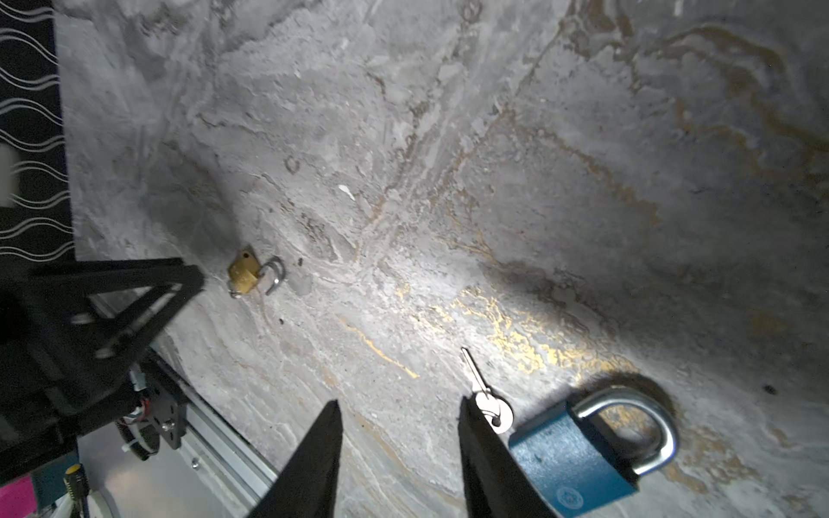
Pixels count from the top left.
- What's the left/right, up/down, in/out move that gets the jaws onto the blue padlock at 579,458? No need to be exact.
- 0.08m to the right, 0.04m down and 0.01m forward in the hand's frame.
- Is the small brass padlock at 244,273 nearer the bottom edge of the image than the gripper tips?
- No.
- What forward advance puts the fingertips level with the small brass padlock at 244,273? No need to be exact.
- 0.13m forward.
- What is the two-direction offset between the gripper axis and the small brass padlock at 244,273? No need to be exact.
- The alignment correction needed for the small brass padlock at 244,273 in the gripper's frame is 0.12m to the left and 0.03m down.
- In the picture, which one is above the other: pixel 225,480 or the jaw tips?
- In the picture, the jaw tips are above pixel 225,480.
